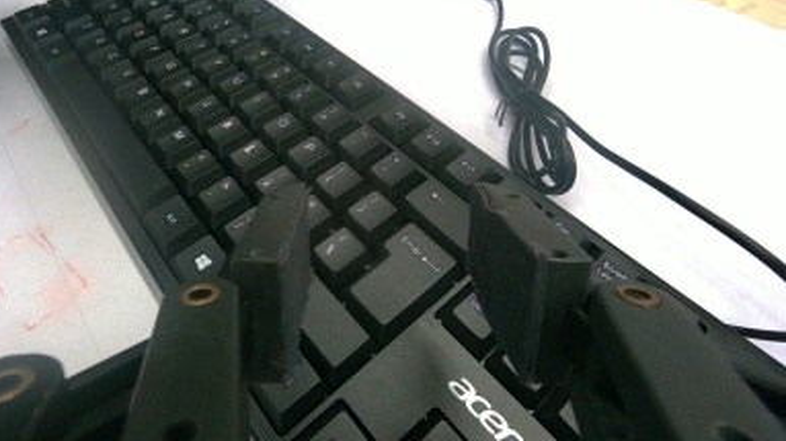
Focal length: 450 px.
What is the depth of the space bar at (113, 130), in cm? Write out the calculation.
Physical size ≈ 1.7 cm
Edge pixels: (92, 145), (127, 122)
Size in pixels = √((127 - 92)² + (145 - 122)²) = 42 px
Depth = focal length × physical size / size in pixels = 450 × 1.7 / 42 = 18.2 cm
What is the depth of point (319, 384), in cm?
12.6
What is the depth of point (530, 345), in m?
0.08
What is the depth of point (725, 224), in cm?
12.3
